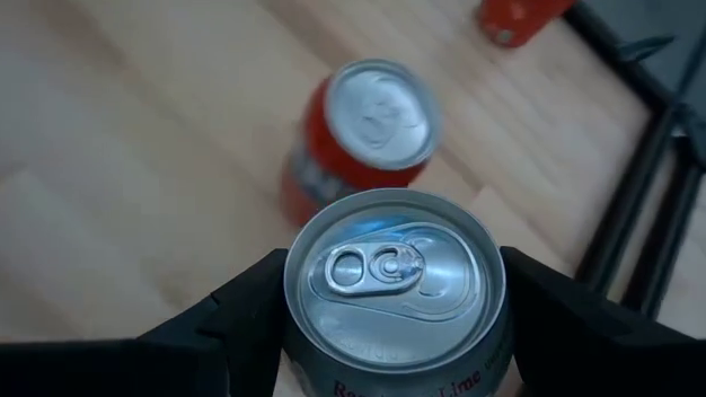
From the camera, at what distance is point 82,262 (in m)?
0.22

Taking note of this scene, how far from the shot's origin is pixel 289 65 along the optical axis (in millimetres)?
293

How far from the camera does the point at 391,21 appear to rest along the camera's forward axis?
337 mm

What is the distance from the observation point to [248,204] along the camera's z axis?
25.5cm

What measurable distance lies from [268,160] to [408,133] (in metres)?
0.14

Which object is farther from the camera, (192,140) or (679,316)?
(679,316)

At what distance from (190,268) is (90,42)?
17.2cm

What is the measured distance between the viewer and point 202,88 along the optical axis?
0.876 feet

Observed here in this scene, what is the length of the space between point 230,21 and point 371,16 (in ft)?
0.41

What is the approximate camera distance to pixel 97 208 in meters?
0.23

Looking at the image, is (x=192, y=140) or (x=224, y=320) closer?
(x=224, y=320)

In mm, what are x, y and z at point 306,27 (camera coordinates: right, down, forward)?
(-39, -144, 307)

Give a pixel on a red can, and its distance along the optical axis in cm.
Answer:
(365,128), 15.6 cm

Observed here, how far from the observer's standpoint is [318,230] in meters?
0.10

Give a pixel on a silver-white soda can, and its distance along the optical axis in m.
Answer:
(387,274), 0.087 m

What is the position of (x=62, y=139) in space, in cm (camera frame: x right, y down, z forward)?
(-18.4, -3.7, 23.2)

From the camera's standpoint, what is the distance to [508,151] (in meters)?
0.34

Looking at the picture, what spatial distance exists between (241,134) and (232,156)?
18mm

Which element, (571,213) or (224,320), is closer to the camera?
(224,320)
